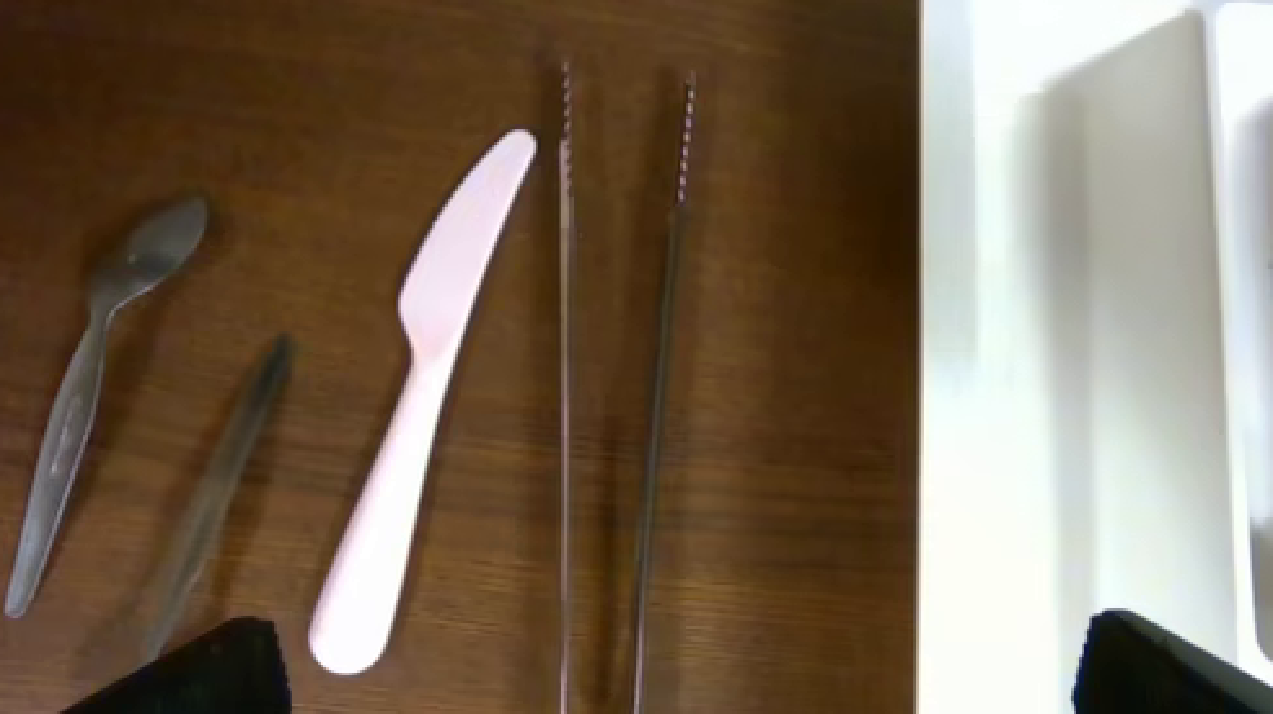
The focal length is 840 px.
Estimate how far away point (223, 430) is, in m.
0.249
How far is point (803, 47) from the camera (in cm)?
29.3
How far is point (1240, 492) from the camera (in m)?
0.230
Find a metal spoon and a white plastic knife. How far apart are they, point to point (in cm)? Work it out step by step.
Metal spoon: pixel (153, 254), depth ≈ 25.5 cm
White plastic knife: pixel (355, 616), depth ≈ 24.0 cm
Gap across the image ≈ 12.6 cm
Depth gap = 25.5 − 24.0 = 1.5 cm
Distance = √(gap across the image² + depth gap²) = √(12.6² + 1.5²) = 12.7 cm
